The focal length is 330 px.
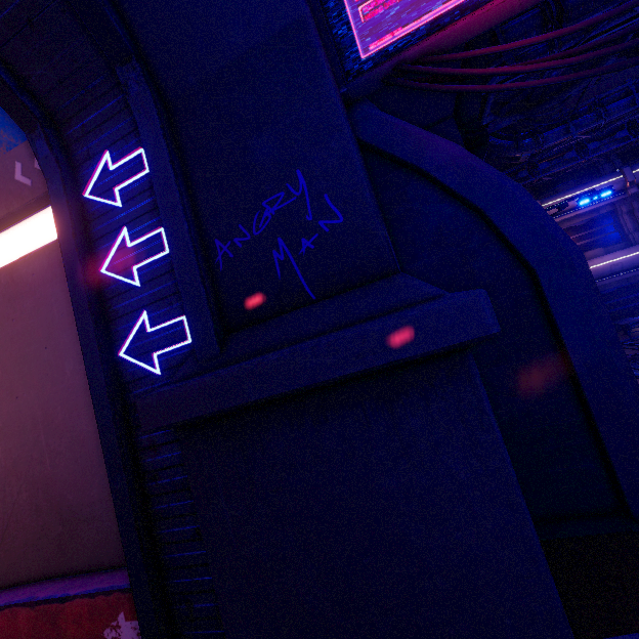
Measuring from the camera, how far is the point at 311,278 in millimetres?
4393

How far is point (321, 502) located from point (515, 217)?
5364 mm

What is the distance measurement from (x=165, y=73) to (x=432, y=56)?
4534mm

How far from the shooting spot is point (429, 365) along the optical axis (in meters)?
3.51

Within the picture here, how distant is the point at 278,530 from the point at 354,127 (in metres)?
6.93

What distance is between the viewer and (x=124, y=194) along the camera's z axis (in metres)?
5.38

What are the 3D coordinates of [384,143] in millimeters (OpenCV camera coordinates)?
(1244, -3370, 6262)

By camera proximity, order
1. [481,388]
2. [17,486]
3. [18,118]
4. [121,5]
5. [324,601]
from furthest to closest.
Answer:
[17,486]
[18,118]
[121,5]
[324,601]
[481,388]

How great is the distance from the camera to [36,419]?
6.54 m

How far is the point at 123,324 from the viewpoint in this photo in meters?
5.32

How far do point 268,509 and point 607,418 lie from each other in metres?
5.27

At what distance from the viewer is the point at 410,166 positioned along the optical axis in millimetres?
6254

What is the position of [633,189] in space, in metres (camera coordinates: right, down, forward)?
(18.89, -7.81, 19.79)

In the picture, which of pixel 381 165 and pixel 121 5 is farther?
pixel 381 165

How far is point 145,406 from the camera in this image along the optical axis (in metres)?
4.32

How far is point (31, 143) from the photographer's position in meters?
5.54

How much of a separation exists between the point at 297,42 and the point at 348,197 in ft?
7.79

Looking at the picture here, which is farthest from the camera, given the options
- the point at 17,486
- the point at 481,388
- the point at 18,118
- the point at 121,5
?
the point at 17,486

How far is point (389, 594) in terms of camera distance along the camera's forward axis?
359cm

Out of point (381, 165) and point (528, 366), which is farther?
point (381, 165)

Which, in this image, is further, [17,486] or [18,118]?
[17,486]

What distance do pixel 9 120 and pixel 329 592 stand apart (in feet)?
29.6

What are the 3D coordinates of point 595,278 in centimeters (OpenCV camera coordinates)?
(1715, -258, 2047)
